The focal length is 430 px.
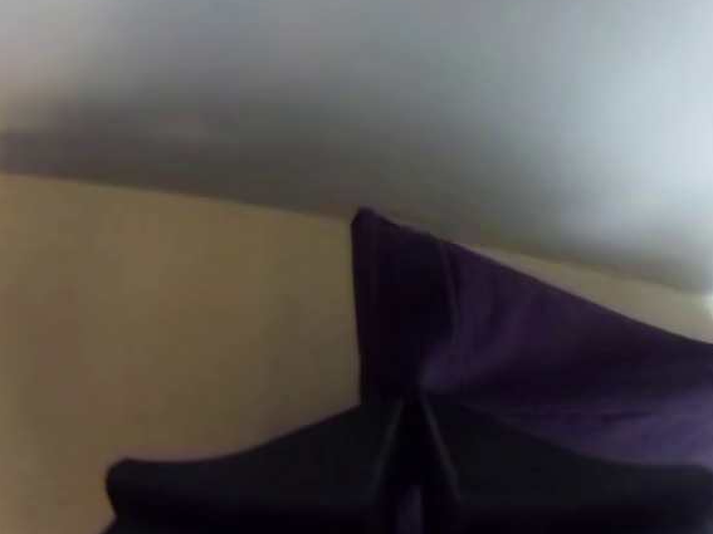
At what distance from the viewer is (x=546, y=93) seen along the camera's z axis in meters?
0.312

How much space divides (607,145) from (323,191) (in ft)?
0.922

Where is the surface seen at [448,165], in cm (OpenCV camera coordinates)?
(8.4, -9.6, 39.0)

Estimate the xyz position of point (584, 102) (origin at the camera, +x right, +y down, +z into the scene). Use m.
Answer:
(0.189, -0.145, 0.315)

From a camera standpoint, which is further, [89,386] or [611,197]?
[611,197]

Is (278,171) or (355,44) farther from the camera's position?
(278,171)

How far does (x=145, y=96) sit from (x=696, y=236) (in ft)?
2.241

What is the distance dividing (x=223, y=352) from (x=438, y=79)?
0.812ft

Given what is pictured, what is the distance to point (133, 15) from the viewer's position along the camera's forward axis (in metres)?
0.247

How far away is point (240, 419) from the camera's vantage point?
215 millimetres

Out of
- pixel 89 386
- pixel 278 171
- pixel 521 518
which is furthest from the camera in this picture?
pixel 278 171

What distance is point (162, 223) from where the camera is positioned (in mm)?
258

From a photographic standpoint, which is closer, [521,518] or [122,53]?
[521,518]

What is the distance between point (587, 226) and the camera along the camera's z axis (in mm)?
470

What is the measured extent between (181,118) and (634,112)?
397 mm

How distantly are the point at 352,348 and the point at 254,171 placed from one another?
0.215 meters

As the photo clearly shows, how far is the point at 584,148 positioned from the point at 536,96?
88mm

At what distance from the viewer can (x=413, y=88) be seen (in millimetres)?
317

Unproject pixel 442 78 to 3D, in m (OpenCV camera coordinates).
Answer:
(0.062, -0.147, 0.308)

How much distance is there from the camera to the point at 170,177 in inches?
15.45

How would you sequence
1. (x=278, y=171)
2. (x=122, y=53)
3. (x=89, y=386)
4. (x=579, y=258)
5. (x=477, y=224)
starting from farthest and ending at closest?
(x=579, y=258) > (x=477, y=224) > (x=278, y=171) > (x=122, y=53) > (x=89, y=386)

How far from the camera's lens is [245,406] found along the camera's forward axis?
21.9 centimetres

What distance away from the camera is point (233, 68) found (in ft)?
0.978
